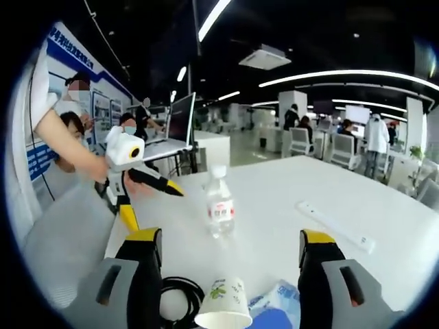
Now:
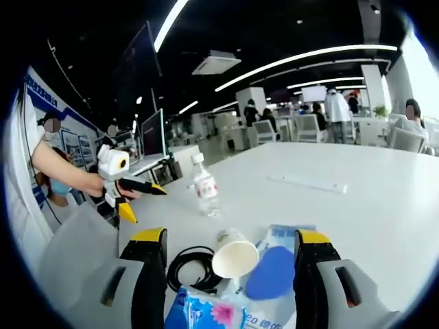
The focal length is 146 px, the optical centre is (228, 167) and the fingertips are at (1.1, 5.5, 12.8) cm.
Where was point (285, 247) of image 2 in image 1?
[286, 313]
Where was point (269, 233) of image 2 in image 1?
[276, 289]
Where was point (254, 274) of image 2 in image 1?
out of view
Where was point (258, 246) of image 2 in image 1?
[257, 302]
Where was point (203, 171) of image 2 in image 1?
[222, 186]
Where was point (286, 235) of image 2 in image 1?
[293, 297]
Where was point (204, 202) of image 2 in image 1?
[214, 223]
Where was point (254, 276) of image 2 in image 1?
out of view
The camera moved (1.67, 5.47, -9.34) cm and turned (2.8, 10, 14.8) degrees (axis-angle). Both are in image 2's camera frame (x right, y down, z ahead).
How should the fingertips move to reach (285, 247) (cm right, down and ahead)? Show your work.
Same point in image 1: (286, 313)
Lens distortion: too large to triangulate
Depth ≈ 22.4 cm
Right of the camera ≈ 10.5 cm
Down from the camera ≈ 14.9 cm
From the fingertips = (right, down, depth) - fingertips = (10.5, 14.9, 22.4) - (1.1, 5.5, 12.8) = (9.4, 9.4, 9.6) cm
Between the fingers? no
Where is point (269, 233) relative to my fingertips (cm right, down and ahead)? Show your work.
Same point in image 1: (276, 289)
Lens distortion: too large to triangulate
Depth ≈ 27.0 cm
Right of the camera ≈ 8.5 cm
Down from the camera ≈ 13.6 cm
From the fingertips = (right, down, depth) - fingertips = (8.5, 13.6, 27.0) - (1.1, 5.5, 12.8) = (7.4, 8.1, 14.2) cm
Between the fingers? no
